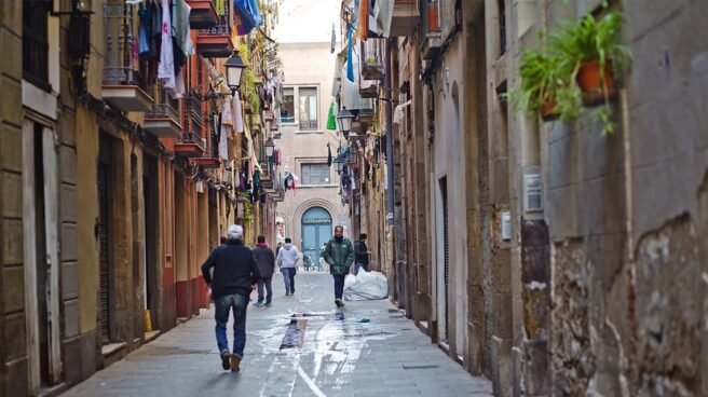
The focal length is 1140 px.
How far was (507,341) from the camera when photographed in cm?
1098

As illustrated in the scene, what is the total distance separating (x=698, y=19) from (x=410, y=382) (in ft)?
26.0

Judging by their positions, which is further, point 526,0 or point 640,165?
point 526,0

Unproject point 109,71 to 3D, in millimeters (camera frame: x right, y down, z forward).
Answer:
(-3277, -1700, 15312)

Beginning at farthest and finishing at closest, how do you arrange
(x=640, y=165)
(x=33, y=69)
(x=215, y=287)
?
(x=215, y=287)
(x=33, y=69)
(x=640, y=165)

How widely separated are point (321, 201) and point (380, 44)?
40.6 meters

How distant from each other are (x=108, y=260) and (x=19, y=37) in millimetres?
6342

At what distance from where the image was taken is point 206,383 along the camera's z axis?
12.7m

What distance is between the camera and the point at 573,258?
7941mm

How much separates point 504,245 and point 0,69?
5.02 meters

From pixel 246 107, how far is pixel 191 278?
745 inches

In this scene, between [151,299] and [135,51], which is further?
[151,299]

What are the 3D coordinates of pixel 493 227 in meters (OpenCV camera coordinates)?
(1.42, 0.29, 11.63)

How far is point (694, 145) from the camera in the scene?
528 cm

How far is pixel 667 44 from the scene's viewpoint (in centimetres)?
568

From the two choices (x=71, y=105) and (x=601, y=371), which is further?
(x=71, y=105)

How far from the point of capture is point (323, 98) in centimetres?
7231

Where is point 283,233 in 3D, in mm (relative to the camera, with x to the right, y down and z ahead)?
(-4410, 2188, 71250)

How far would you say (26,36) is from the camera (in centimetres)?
1143

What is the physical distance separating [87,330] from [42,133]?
287 centimetres

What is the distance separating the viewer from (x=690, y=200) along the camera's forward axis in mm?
5406

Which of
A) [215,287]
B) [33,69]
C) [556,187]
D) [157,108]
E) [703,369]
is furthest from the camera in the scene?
[157,108]

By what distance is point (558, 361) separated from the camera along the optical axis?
27.7 ft
